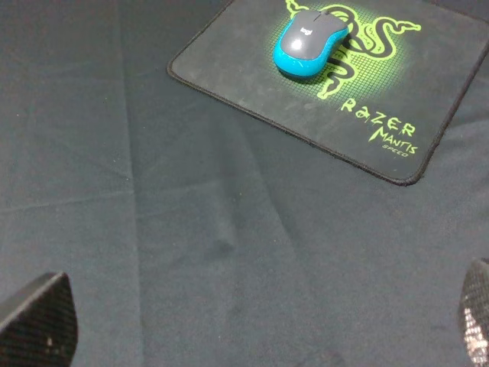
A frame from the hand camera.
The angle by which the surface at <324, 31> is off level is 27 deg.
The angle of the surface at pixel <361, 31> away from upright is 89 deg.
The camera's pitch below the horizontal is 56 deg.
